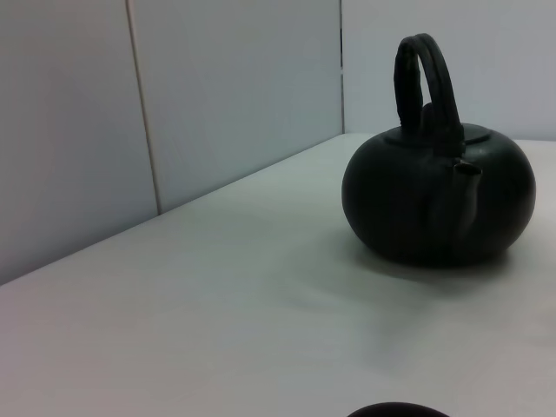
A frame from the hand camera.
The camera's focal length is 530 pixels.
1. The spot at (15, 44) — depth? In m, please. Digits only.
0.382
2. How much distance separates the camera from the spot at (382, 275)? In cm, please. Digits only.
36.4
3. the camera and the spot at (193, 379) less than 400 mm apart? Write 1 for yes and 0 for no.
1
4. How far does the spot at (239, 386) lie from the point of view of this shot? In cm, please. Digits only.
26.5
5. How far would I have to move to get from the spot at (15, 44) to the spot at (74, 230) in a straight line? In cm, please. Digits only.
15.1
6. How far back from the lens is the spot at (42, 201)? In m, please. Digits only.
0.419
